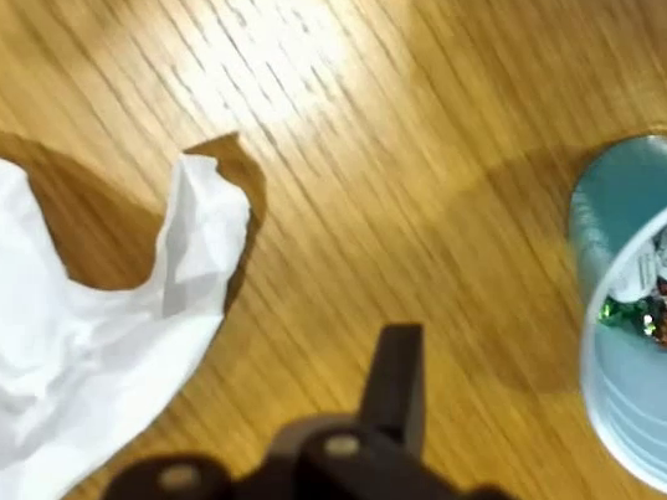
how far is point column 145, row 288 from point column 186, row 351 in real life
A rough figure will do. roughly 1 inch
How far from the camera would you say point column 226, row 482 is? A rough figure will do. Approximately 4 inches.
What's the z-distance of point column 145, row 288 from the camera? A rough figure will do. Its depth is about 13 inches.
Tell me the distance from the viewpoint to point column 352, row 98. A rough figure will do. It's 13 inches away.
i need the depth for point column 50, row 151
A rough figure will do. I'd say 14 inches.
